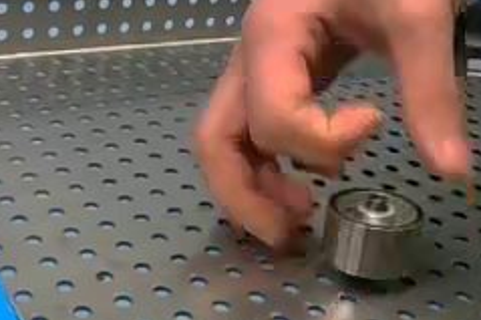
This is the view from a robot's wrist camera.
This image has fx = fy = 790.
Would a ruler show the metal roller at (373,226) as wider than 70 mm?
No
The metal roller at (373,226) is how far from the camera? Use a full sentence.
In this image, the depth of the metal roller at (373,226) is roughly 320 mm.
